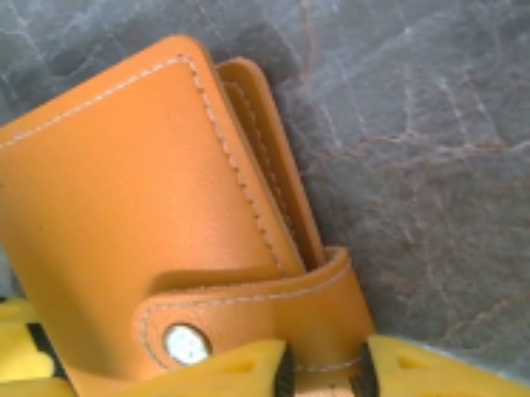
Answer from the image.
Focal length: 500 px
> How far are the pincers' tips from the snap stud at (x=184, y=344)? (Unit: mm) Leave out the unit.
27
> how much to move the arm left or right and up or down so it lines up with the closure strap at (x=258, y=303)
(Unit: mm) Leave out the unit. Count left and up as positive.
[12, 14]
